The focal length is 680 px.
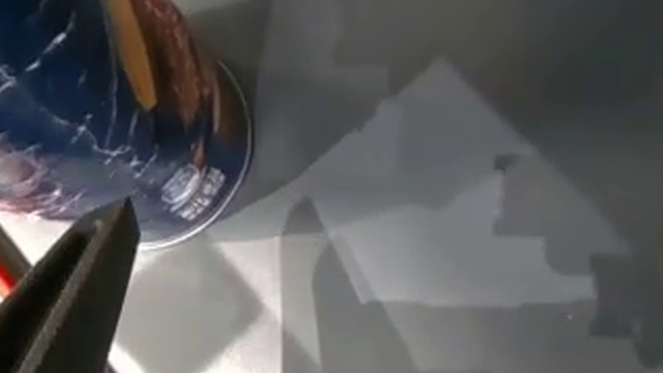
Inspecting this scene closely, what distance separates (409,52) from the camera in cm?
23.4

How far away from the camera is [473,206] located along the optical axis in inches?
8.59

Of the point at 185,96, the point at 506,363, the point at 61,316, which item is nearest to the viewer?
the point at 61,316

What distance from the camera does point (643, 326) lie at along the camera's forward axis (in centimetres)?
20.4

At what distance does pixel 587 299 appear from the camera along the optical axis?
0.21 metres

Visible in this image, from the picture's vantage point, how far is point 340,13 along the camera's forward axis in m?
0.24

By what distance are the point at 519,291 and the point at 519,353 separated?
0.064ft

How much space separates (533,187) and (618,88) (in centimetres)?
4.5

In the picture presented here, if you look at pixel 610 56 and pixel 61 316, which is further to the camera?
pixel 610 56

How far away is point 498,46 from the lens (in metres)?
0.23

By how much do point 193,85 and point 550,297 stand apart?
0.13 m

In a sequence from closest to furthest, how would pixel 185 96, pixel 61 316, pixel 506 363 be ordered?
pixel 61 316, pixel 185 96, pixel 506 363

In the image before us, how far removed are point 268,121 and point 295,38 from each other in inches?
1.23

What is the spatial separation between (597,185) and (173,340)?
0.477 feet

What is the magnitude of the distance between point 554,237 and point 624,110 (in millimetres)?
49

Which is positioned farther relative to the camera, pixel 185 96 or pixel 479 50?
pixel 479 50

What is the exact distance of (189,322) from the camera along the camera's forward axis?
21.5 centimetres

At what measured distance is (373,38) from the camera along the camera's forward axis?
236mm

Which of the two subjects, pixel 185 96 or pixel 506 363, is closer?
pixel 185 96

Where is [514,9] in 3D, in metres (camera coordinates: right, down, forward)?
(0.063, -0.060, 0.235)

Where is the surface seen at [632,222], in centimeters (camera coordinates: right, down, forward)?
(9.7, 1.2, 21.3)

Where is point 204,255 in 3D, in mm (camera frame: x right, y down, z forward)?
(-41, 23, 221)

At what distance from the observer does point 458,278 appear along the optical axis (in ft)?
0.70
